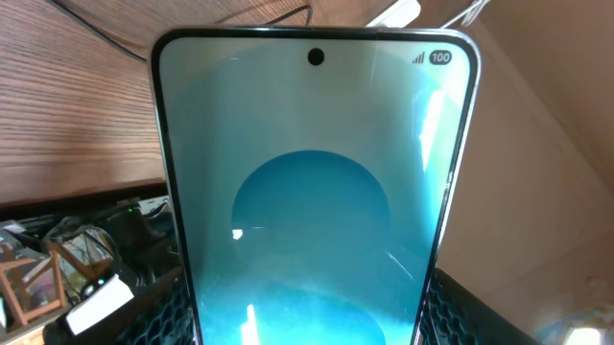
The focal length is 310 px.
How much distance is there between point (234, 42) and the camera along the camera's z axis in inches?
2.60

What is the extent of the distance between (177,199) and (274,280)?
0.035 meters

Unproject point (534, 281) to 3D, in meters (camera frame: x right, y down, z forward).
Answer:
(0.586, 0.279, 0.793)

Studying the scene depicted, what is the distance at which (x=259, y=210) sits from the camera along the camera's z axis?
80 mm

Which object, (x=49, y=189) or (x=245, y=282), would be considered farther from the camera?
(x=49, y=189)

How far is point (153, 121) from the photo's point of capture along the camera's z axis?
0.362 meters

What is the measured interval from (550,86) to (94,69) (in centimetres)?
82.8

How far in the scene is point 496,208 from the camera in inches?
31.48

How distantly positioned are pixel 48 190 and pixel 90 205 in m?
0.072

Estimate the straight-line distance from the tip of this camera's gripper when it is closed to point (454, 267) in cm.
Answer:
88.4

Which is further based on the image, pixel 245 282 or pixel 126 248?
pixel 126 248

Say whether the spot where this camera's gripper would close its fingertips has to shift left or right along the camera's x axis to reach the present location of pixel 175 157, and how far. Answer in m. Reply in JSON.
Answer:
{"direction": "left", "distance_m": 0.031}

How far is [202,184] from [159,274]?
42.4cm

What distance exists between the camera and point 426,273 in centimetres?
8.6

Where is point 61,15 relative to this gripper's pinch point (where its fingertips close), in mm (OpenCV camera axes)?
(-151, -131, 95)

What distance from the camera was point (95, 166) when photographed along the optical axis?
14.85 inches

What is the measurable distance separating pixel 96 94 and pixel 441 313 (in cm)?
30.6

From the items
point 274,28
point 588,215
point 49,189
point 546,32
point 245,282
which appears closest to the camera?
point 274,28

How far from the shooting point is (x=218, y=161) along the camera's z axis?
75mm

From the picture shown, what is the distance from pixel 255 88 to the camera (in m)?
0.069

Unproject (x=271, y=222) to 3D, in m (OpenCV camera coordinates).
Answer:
(-0.010, 0.013, 0.081)

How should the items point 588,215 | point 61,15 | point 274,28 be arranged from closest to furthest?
point 274,28 → point 61,15 → point 588,215

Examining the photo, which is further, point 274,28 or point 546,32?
point 546,32

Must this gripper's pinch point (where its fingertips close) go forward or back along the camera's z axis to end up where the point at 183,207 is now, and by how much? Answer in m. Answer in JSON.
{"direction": "back", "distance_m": 0.017}

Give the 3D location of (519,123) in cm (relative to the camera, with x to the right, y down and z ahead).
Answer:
(52.2, -12.4, 75.9)

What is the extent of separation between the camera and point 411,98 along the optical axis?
2.77 inches
